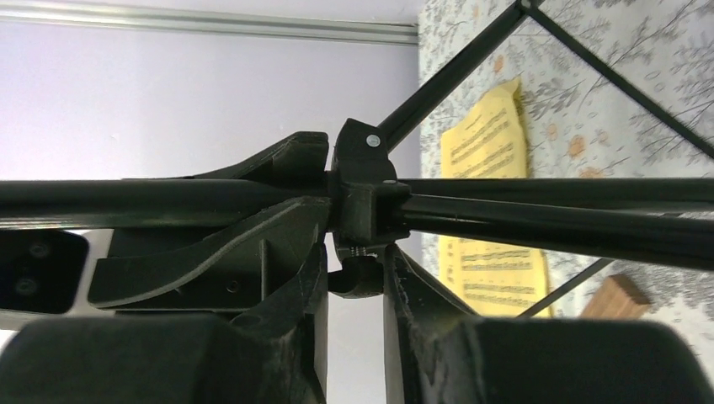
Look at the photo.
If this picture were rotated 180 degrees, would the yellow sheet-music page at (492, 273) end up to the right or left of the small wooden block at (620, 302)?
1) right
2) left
1
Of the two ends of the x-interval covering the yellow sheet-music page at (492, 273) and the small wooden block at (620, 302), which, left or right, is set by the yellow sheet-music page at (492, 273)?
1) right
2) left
2
